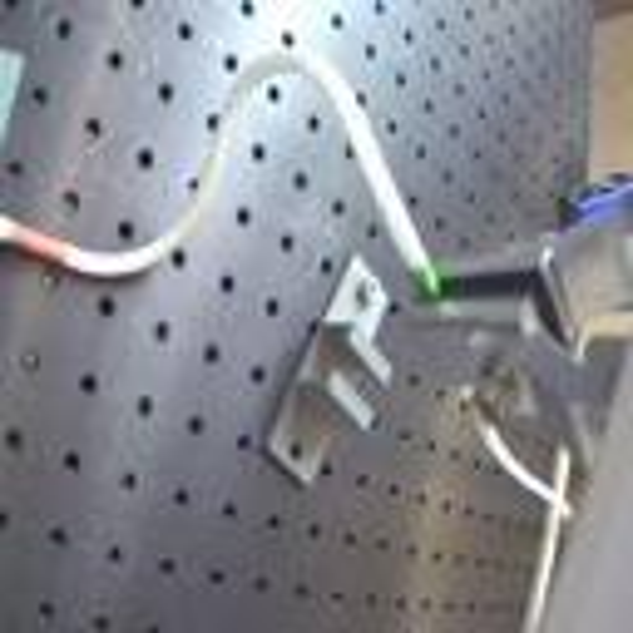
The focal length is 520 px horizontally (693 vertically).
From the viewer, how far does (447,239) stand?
31.2 centimetres

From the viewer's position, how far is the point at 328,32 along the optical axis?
25.9cm

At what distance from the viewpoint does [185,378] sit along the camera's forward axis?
0.707ft

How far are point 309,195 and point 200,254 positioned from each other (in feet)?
0.202

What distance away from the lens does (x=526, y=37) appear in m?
0.373

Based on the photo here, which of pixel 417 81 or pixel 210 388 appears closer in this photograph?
pixel 210 388

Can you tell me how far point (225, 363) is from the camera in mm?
226

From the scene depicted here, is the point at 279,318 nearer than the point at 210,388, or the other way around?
the point at 210,388

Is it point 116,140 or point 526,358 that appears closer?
point 526,358

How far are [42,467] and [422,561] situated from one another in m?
0.220

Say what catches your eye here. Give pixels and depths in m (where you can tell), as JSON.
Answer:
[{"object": "green band", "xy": [432, 284]}, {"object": "cable", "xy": [274, 61]}, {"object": "grey clip", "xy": [333, 383], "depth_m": 0.226}]

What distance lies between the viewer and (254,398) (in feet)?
0.771

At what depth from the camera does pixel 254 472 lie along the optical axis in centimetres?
23.5

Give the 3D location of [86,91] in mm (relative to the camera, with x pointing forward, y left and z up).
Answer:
(188, 94, 69)

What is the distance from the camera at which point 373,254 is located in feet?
0.908

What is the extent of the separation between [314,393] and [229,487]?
0.050 m

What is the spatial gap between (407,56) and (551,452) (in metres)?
0.261

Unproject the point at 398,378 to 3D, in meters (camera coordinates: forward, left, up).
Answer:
(0.287, -0.043, -0.024)
